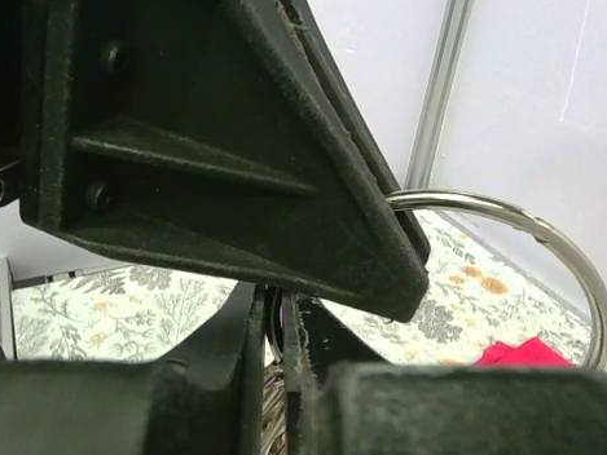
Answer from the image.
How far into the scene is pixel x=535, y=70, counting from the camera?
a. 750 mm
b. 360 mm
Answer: a
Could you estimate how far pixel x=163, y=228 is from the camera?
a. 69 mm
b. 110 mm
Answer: b
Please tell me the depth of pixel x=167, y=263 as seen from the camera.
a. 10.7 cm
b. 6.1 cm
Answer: a
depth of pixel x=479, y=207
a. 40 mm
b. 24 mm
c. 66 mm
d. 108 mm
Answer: d
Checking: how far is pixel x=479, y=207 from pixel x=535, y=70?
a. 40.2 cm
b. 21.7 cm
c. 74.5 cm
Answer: c
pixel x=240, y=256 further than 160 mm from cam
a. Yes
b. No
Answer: b
